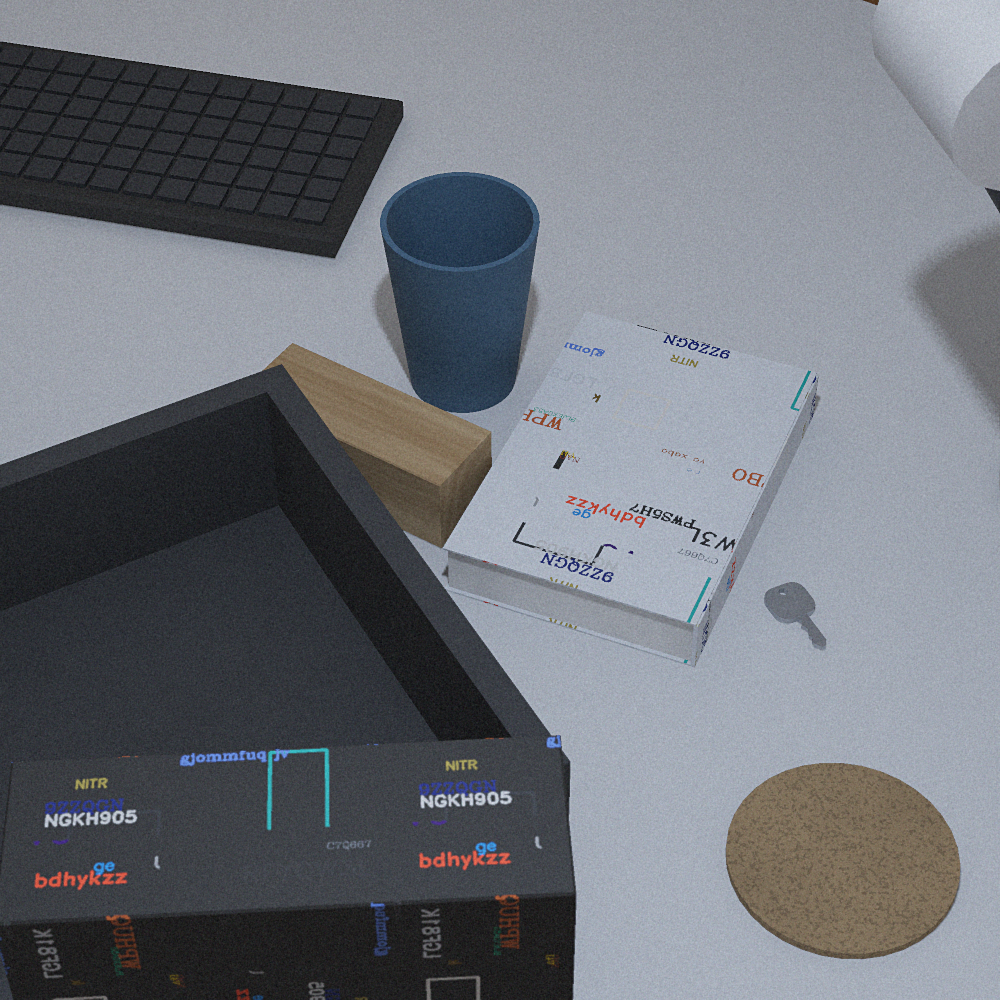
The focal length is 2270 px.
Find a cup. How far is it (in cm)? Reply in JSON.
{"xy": [461, 304], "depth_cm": 105.2}
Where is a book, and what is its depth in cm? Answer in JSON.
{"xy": [633, 487], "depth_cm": 103.7}
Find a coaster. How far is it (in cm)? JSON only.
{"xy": [842, 860], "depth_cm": 91.9}
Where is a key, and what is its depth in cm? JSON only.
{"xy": [794, 609], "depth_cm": 101.6}
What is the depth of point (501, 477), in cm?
104.2
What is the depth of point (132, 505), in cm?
101.7
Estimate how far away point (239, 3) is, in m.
1.368
